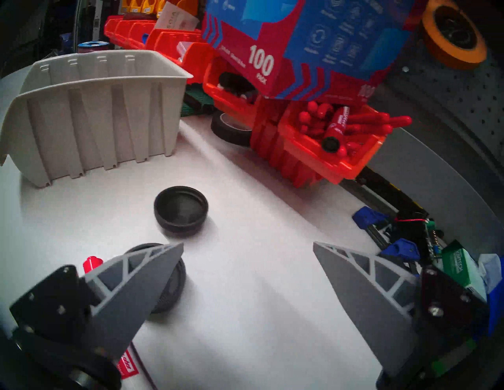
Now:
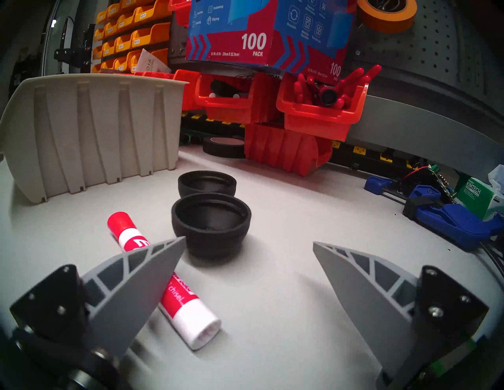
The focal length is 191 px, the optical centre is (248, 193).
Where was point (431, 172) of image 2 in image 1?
[424, 228]
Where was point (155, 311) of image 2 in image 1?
hidden
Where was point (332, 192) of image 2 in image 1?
[313, 216]
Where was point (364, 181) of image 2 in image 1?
[358, 206]
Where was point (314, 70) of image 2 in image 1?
[334, 95]
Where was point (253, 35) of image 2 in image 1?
[261, 52]
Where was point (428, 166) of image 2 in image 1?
[426, 220]
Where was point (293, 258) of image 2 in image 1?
[230, 295]
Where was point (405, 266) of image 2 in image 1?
[326, 327]
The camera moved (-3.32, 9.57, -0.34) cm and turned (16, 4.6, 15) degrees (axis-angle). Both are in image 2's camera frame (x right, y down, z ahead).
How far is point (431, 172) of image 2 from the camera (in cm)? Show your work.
In image 1: (424, 228)
Lens distortion: too large to triangulate
Estimated depth ≈ 27.9 cm
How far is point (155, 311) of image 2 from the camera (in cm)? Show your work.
In image 1: hidden, so can't triangulate
Estimated depth ≈ 9.5 cm
